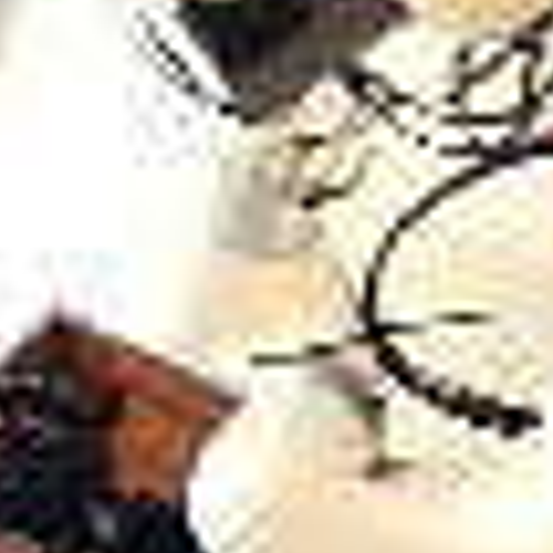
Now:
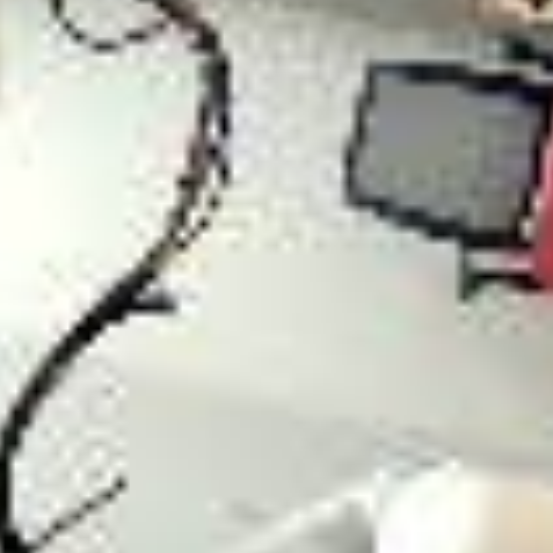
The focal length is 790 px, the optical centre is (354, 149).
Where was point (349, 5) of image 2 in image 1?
out of view
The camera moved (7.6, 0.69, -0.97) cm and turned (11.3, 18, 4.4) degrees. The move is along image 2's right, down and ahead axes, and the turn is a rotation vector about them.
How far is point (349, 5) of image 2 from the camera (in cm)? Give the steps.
In image 1: out of view, so can't triangulate
Depth by eye ≈ 257.9 cm
